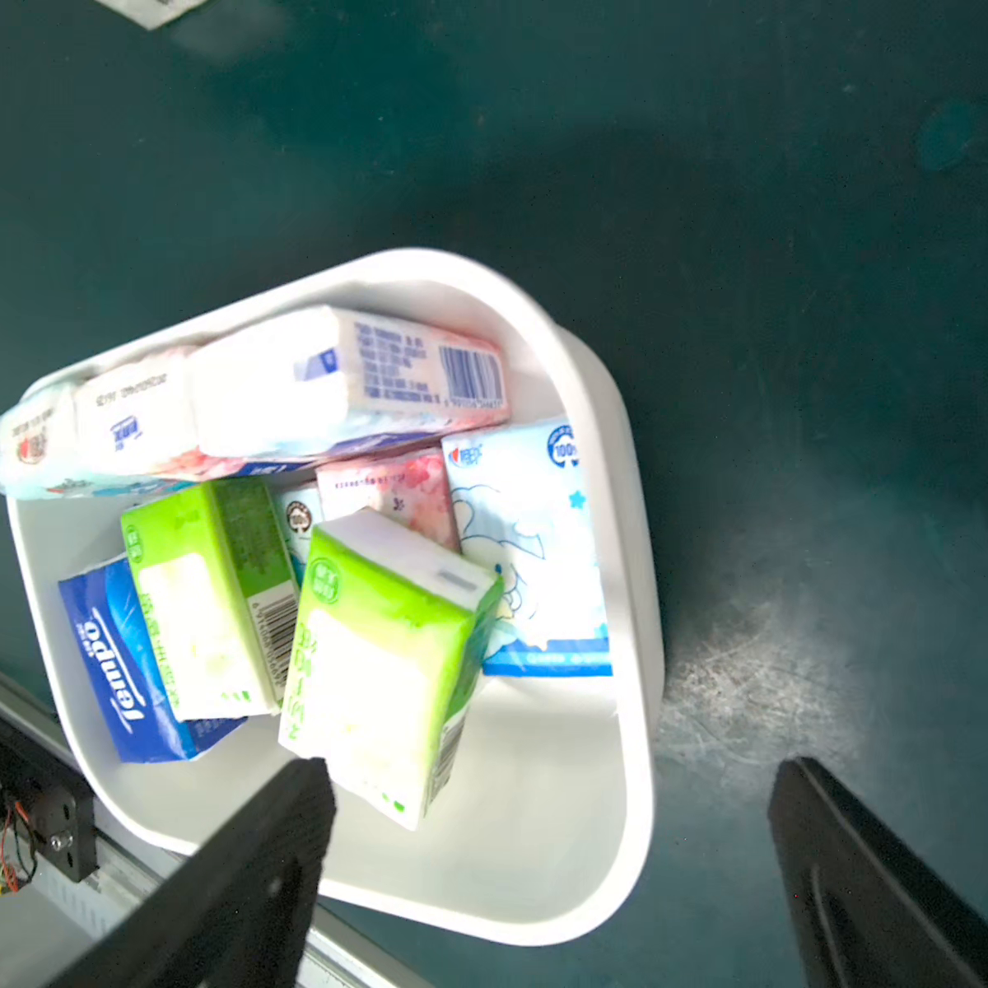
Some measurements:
Measured from the camera, the green packet at pixel <398, 602> is 6.0 inches away.
Using the gripper's own axes, the move from the fingertips to the white storage box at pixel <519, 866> is 0.3 inches left, 2.8 inches down and 1.3 inches forward.
In the left-right direction, the green packet at pixel <398, 602> is displaced from the claw by 1.6 inches left.
